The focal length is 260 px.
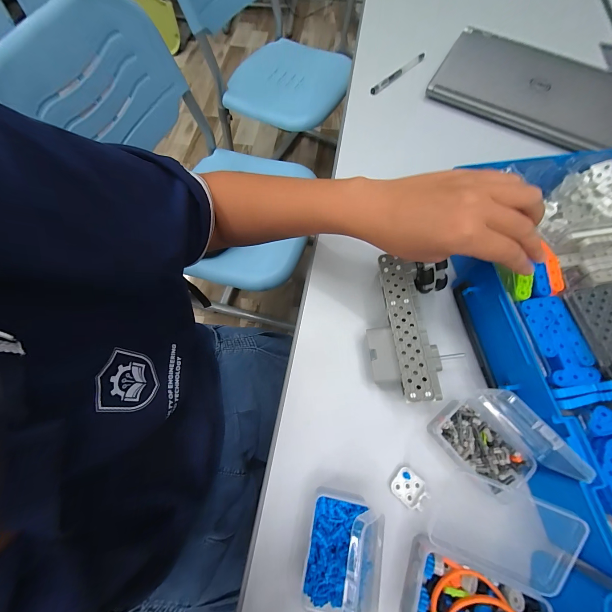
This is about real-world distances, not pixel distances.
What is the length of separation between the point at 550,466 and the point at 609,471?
0.034 meters

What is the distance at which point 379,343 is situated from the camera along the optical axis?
0.865 ft

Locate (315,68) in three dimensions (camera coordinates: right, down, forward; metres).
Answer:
(0.031, -0.773, 0.858)

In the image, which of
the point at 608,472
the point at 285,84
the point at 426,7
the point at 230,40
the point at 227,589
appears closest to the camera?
the point at 608,472

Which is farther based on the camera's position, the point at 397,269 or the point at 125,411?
the point at 397,269

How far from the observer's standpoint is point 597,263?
24.6 cm

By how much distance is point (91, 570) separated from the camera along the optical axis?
7.13 inches

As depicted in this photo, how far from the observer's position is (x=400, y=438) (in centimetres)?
25.8

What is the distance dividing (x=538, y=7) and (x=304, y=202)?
29.57 inches

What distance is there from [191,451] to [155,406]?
9.7cm

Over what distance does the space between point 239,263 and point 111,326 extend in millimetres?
437

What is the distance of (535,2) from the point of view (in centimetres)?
53.1

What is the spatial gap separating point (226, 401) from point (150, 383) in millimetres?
178

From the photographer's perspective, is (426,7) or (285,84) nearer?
(426,7)

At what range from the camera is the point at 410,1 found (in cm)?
58.0

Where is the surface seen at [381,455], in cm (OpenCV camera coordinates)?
(7.3, 14.4, 25.3)

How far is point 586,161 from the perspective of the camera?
11.32 inches

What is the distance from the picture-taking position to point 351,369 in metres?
0.282

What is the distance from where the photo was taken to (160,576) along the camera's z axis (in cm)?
31.1

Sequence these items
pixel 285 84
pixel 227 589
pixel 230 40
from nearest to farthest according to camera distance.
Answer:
pixel 227 589 < pixel 285 84 < pixel 230 40

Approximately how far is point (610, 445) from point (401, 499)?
161 millimetres

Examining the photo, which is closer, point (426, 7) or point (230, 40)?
point (426, 7)

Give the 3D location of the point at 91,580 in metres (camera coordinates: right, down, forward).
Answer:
(-0.149, 0.190, 0.183)
